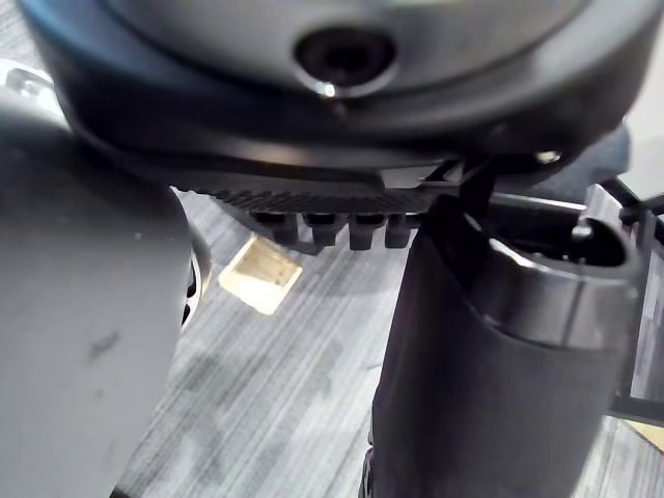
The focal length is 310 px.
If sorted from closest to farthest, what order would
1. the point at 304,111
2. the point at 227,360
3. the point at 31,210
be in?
1. the point at 304,111
2. the point at 31,210
3. the point at 227,360

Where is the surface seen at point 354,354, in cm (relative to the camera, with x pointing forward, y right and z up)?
(62.2, 1.7, -17.8)

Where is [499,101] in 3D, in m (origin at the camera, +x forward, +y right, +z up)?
(0.047, 0.023, 0.025)

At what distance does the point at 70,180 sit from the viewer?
82mm

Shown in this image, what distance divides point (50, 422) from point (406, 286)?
0.11 metres

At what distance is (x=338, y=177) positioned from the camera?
6.5 centimetres

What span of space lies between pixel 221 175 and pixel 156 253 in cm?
5.8

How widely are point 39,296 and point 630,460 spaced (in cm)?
116.3

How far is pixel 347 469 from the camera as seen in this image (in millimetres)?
572

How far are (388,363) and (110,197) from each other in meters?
0.09

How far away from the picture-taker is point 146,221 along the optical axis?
0.10m

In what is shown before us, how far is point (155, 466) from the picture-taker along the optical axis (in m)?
0.49

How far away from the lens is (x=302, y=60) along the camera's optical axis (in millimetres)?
46

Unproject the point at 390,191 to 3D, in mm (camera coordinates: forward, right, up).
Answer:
(72, 10, 17)

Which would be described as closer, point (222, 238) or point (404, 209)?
point (404, 209)

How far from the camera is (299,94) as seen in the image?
0.05 meters

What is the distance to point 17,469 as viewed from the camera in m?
0.08

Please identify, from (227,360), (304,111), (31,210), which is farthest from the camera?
(227,360)

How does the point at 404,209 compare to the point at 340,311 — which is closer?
the point at 404,209

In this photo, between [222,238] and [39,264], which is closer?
[39,264]

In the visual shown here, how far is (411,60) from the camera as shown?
45 mm

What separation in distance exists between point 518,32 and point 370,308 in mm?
629
